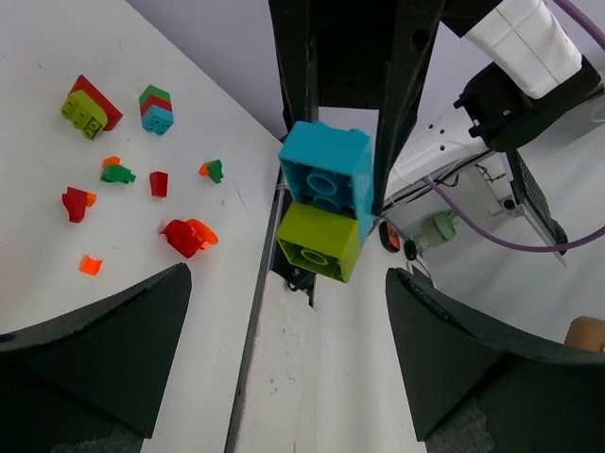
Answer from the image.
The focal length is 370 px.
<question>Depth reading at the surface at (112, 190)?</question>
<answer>435 mm</answer>
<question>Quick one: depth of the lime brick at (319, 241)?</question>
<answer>150 mm</answer>
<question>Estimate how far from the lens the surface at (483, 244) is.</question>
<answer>1236 mm</answer>
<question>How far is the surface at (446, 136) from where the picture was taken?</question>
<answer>474 mm</answer>
